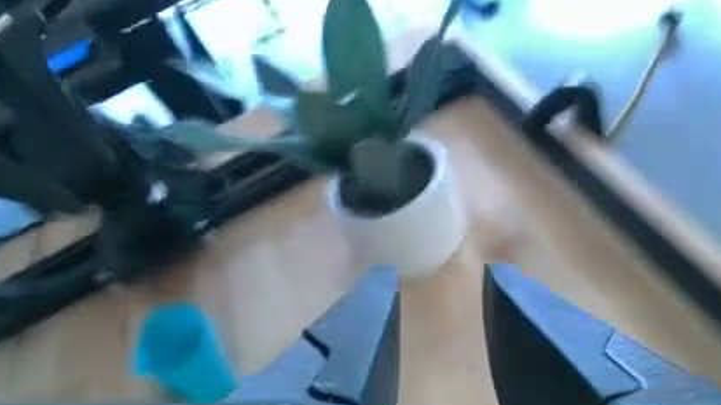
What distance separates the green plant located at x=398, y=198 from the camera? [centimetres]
Around 42.7cm
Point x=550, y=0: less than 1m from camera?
No
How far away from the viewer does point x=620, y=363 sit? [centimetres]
Around 6.5cm
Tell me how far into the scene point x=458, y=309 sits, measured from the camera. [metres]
Around 0.426m
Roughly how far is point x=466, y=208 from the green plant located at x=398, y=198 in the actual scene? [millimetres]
Around 90mm
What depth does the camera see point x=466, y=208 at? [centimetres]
Around 49.0cm
